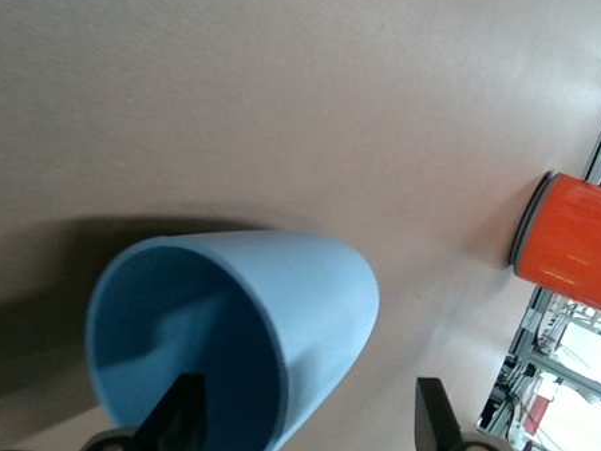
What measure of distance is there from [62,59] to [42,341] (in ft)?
0.287

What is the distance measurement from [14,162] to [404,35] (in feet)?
0.670

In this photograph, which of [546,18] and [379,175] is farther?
[546,18]

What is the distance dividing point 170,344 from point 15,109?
97 millimetres

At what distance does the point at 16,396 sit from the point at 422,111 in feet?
0.865

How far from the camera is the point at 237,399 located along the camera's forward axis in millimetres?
194

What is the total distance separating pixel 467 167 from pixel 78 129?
14.39 inches

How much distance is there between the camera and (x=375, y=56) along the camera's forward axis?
258mm

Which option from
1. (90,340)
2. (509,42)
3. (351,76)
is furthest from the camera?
(509,42)

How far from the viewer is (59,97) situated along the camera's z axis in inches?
5.63

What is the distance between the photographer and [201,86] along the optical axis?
17.9 centimetres

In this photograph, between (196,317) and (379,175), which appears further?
(379,175)

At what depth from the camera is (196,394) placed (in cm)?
15.3

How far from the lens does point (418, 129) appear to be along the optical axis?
333mm

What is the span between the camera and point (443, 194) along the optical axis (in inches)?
16.68

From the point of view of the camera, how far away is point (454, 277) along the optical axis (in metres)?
0.559

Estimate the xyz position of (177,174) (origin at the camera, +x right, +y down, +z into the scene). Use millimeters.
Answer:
(-43, -18, 187)

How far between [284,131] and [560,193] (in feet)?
2.096

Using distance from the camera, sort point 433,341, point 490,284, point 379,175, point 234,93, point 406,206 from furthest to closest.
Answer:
1. point 490,284
2. point 433,341
3. point 406,206
4. point 379,175
5. point 234,93

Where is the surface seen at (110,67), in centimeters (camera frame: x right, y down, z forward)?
(-5.4, -4.5, 15.1)

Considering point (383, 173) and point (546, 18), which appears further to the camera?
point (546, 18)

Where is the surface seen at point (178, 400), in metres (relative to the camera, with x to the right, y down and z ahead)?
(-0.033, 0.047, 0.143)

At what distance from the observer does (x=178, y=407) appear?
140mm
